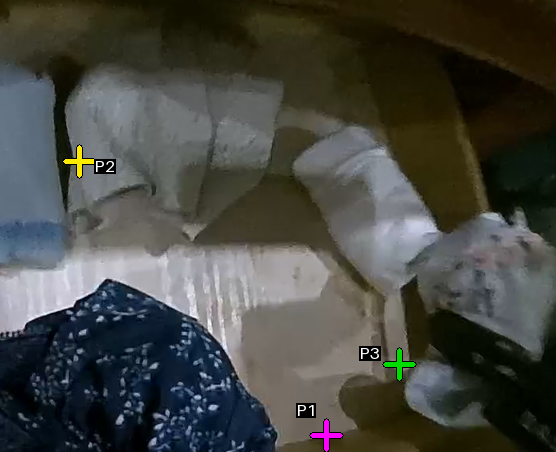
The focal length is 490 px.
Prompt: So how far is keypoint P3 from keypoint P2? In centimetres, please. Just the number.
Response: 23.6

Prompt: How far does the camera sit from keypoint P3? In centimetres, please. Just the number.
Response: 31.6

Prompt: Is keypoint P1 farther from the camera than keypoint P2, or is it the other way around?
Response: keypoint P1

